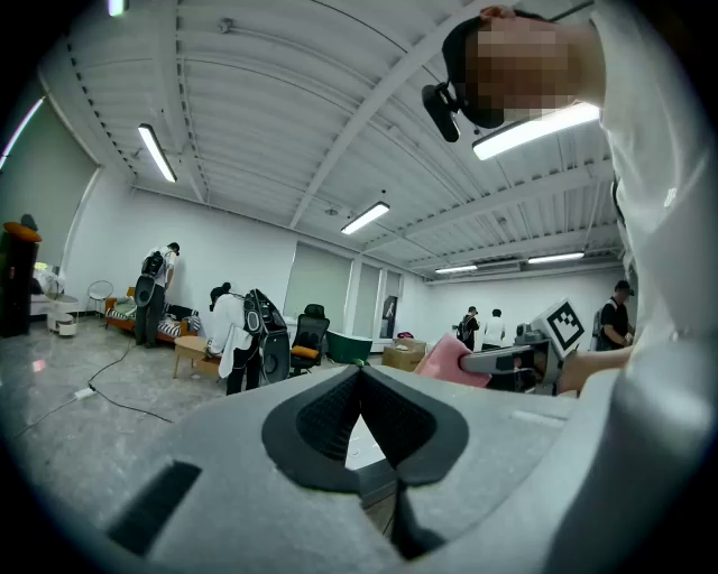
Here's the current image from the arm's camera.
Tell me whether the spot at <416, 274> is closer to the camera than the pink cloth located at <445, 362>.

No

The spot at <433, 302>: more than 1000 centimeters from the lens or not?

No

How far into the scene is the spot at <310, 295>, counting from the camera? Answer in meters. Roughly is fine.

It's roughly 3.81 meters from the lens.

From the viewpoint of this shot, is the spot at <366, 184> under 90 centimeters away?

No

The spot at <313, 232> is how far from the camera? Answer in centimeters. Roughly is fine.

370 centimeters from the camera.

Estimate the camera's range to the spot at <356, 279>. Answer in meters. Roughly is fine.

Maybe 4.54 meters.

